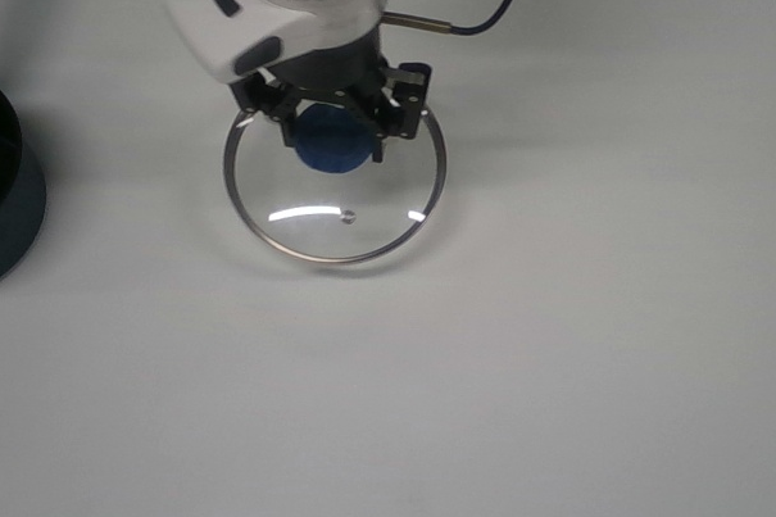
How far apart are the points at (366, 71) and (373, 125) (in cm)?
7.5
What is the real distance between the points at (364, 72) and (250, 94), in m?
0.104
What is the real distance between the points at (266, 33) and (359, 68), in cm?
9.2
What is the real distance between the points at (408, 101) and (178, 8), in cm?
17.3
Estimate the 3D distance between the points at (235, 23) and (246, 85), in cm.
13.9
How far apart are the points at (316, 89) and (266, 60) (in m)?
0.068
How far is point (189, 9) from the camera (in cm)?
65.1
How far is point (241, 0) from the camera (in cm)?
64.6
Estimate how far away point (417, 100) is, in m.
0.761
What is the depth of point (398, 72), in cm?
76.1
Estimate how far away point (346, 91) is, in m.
0.757
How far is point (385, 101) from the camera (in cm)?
80.7
